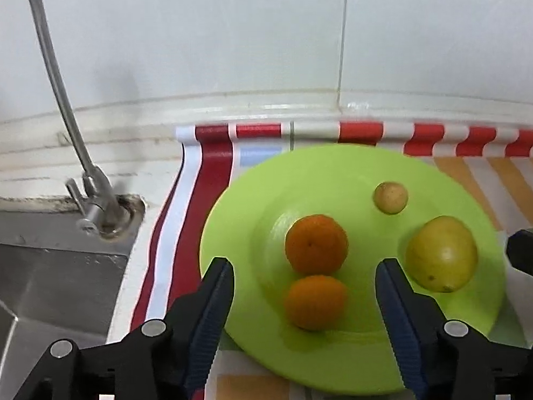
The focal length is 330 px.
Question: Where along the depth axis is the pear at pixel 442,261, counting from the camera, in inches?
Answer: approximately 7.3 inches

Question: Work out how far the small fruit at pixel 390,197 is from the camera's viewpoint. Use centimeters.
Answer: approximately 25.3 centimeters

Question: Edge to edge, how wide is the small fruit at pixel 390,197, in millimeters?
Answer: approximately 27 millimeters

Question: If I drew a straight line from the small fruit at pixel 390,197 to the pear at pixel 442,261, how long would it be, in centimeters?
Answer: approximately 7.9 centimeters

